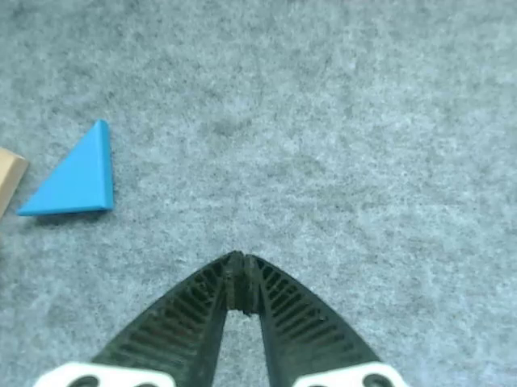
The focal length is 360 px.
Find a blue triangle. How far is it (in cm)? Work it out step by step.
Pixel: (79, 185)
Endpoints: (59, 165), (108, 209)
Apparent span = sqrt((108 - 59)^2 + (209 - 165)^2) = 66 px
Actual span ≈ 2.5 cm
Distance = focal length * actual span / apparent span = 360 * 2.5 / 66 = 13.6 cm
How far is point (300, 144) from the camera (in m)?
0.147
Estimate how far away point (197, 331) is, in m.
0.086
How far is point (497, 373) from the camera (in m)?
0.139
